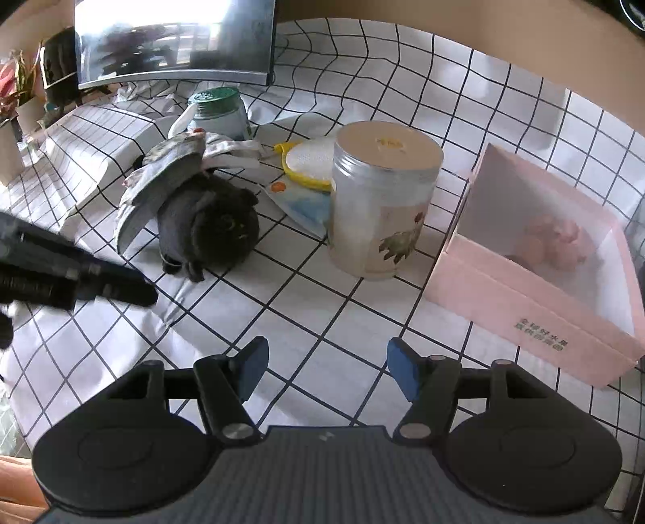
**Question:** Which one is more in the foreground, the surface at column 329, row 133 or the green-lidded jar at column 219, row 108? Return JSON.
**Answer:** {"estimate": "green-lidded jar at column 219, row 108"}

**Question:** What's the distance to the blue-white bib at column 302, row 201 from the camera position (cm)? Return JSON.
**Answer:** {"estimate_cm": 27.0}

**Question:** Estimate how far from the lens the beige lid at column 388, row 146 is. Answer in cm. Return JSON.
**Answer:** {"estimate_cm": 17.8}

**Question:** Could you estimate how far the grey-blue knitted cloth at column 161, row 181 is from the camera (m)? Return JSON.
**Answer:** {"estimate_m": 0.183}

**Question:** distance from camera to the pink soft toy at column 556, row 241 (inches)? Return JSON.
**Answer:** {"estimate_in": 9.9}

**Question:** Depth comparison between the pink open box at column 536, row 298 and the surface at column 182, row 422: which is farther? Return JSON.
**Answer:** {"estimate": "pink open box at column 536, row 298"}

